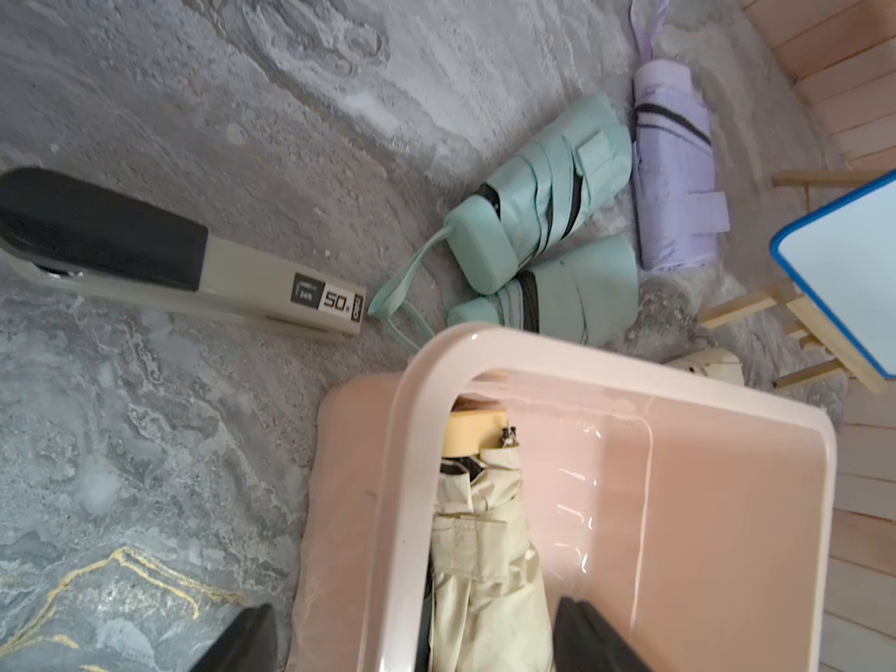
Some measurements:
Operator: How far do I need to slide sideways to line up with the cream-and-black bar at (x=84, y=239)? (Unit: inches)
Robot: 4.4in left
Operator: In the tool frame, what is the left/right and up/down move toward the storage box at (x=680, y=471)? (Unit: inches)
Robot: 7.1in right, 4.3in down
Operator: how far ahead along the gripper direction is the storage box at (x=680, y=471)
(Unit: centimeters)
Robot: 18.0cm
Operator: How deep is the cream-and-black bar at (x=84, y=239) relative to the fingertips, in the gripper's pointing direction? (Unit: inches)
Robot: 3.6in
